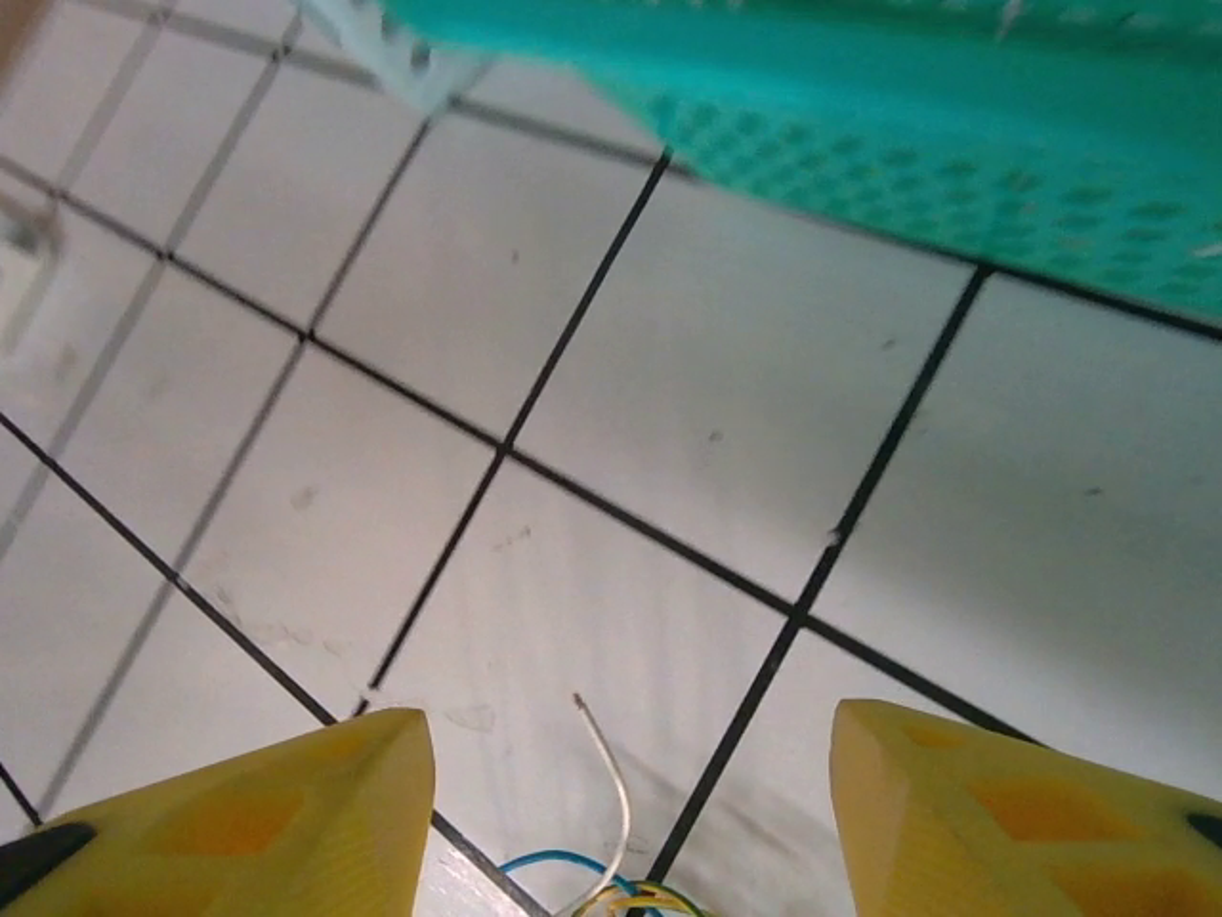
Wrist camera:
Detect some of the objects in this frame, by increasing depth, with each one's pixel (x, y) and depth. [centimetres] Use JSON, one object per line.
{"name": "green plastic basket", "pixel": [1079, 142], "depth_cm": 8.5}
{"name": "white plastic object", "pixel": [426, 77], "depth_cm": 25.6}

